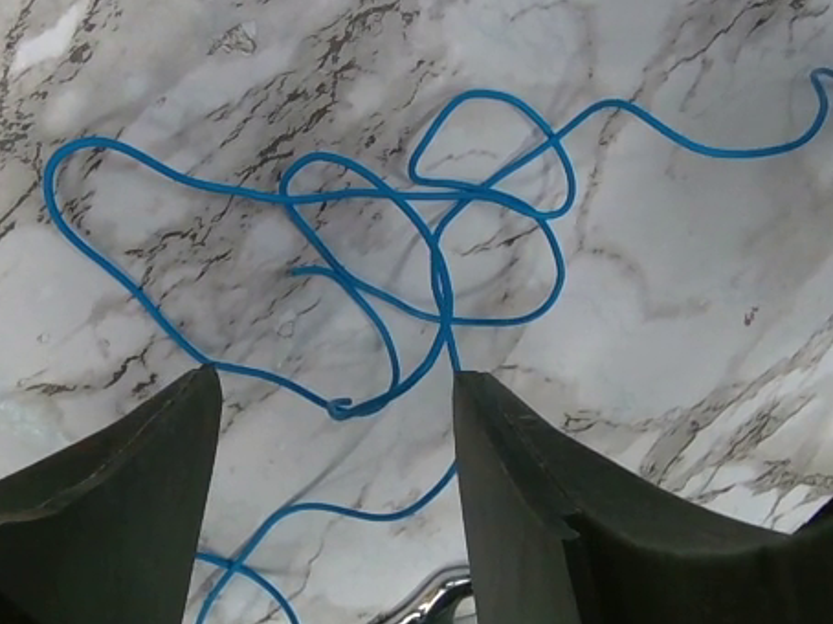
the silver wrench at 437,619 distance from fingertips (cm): 12.1
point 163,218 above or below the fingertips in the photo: above
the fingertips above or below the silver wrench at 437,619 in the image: above
